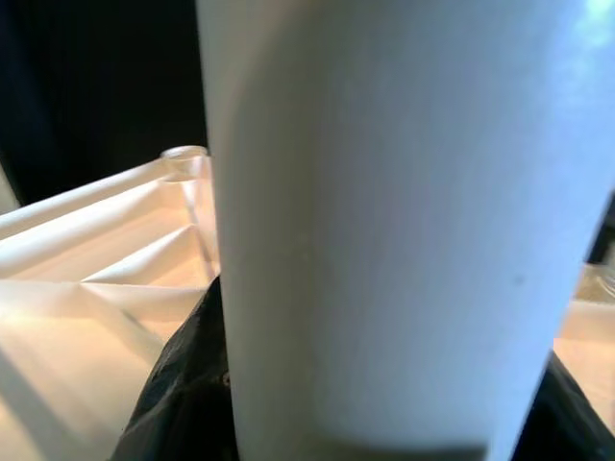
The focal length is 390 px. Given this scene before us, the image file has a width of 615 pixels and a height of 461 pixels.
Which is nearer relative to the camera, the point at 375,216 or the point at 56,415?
the point at 375,216

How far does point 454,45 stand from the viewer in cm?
4.2

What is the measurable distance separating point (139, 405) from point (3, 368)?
0.280 meters

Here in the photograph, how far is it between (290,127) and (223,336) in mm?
38

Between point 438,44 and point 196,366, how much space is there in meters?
0.055

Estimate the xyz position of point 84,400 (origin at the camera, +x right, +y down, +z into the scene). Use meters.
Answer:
(-0.141, 0.110, 0.241)

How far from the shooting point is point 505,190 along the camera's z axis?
4.7 cm

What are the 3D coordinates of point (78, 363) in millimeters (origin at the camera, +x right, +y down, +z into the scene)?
(-160, 95, 267)

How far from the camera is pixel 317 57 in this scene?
4.3cm

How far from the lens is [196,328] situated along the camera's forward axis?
6.6 cm

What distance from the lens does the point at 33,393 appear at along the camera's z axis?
0.805 feet

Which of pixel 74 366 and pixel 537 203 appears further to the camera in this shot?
pixel 74 366

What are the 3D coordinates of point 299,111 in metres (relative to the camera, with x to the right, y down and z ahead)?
(-0.001, -0.013, 0.046)

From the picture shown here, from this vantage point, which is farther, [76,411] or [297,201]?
[76,411]

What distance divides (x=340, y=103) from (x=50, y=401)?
0.932 feet

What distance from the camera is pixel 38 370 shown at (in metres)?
0.261

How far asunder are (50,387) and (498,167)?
0.300 m

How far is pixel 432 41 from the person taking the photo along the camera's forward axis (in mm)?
41

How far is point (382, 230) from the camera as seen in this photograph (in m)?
0.048

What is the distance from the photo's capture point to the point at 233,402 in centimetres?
6.1

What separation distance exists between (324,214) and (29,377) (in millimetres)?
297
